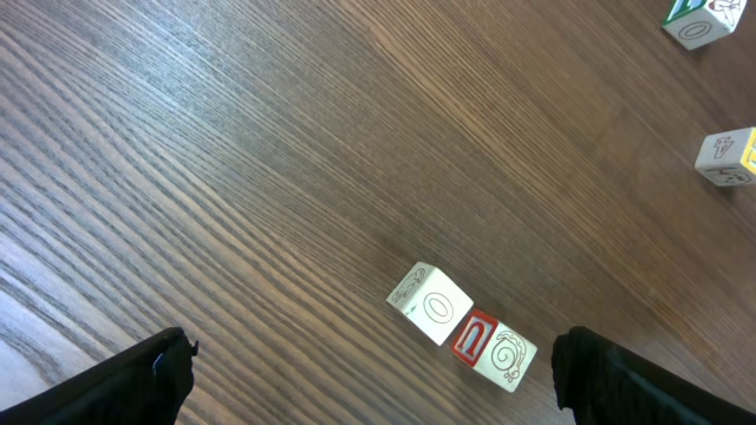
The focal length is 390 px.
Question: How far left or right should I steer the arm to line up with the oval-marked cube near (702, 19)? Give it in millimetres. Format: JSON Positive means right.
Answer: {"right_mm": 222}

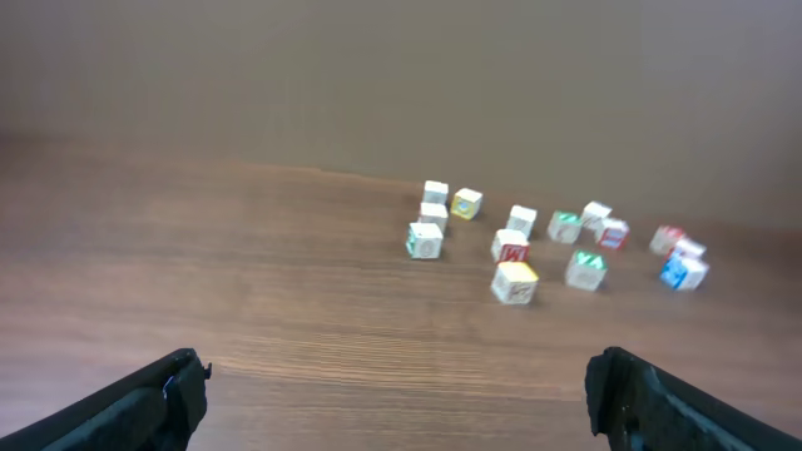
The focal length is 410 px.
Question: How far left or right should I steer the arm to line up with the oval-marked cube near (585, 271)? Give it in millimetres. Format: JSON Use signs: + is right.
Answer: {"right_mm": 199}

